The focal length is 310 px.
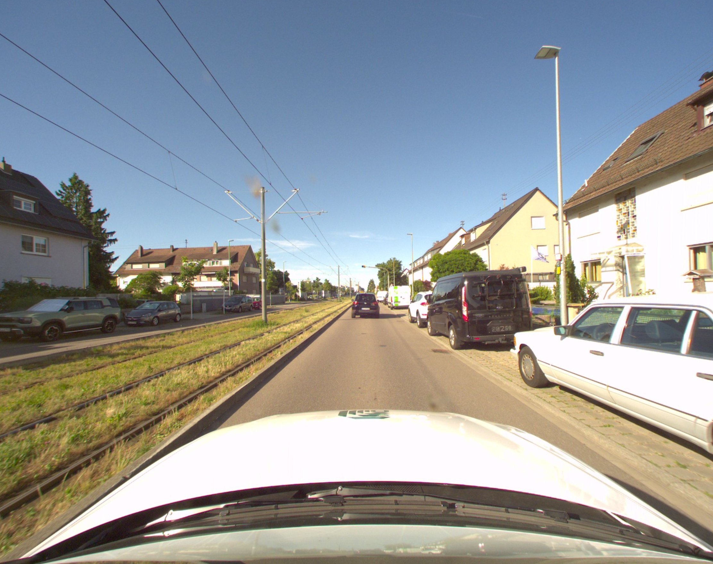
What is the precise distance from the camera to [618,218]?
14.8 m

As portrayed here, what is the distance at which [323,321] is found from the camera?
16830mm

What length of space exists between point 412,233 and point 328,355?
32371 millimetres

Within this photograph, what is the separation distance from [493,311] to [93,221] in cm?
4282

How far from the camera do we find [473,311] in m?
7.67

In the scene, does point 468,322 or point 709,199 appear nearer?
point 468,322

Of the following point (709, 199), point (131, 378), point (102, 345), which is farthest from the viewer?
point (709, 199)

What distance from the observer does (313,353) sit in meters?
8.10

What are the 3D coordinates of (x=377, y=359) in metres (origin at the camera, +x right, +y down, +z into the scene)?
(0.50, 1.83, 7.35)

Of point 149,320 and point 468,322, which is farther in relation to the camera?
point 149,320

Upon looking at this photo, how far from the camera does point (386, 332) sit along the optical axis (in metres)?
12.6

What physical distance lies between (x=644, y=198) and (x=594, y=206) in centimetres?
297

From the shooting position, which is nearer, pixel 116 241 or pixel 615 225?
pixel 615 225

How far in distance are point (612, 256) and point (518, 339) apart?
1387 cm

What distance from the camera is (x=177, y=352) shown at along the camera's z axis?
8749 millimetres

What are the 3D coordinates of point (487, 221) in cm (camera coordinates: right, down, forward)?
(1465, -662, 3474)

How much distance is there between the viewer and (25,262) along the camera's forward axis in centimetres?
2124

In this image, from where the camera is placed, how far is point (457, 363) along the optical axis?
6.86 meters

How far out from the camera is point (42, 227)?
22048mm

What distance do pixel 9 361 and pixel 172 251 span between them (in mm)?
62798

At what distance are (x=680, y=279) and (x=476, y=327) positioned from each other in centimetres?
1039

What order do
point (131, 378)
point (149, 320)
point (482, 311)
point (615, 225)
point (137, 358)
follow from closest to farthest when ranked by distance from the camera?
point (131, 378) → point (482, 311) → point (137, 358) → point (615, 225) → point (149, 320)

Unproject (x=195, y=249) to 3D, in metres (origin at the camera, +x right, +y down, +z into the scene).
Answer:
(-32.90, -6.47, 63.90)
